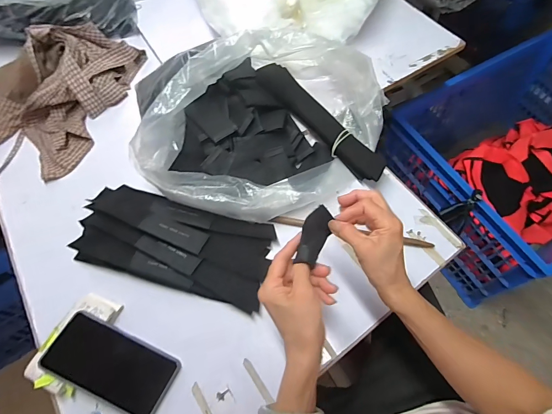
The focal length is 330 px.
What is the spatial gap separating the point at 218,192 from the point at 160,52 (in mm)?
433

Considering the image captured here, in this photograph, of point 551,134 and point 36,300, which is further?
point 551,134

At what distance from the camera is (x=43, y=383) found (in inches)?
19.74

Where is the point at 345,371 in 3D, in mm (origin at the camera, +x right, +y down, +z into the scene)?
(123, 276, 582)

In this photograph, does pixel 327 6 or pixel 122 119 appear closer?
pixel 327 6

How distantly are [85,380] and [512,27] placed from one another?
6.217 feet

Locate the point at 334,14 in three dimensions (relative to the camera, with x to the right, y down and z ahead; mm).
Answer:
(128, -418, 681)

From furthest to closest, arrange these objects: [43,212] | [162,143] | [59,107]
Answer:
[59,107], [43,212], [162,143]

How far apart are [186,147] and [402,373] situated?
1.714 ft

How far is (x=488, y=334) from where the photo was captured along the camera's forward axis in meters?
1.14

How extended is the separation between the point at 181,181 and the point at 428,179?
0.81 m

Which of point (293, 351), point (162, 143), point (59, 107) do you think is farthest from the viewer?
point (59, 107)

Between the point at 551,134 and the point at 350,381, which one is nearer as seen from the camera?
the point at 350,381

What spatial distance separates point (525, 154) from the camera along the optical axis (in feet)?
3.79

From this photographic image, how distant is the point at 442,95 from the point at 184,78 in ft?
3.29

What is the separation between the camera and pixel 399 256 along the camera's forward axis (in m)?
0.37

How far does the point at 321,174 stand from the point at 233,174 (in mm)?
159

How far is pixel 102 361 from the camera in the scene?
0.52 m

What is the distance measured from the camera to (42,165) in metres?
0.68

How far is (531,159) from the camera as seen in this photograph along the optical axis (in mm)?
1149

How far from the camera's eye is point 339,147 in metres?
0.59

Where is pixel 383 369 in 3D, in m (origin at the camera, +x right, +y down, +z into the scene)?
(0.185, 0.270, 0.569)

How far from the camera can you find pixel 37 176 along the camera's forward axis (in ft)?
2.26
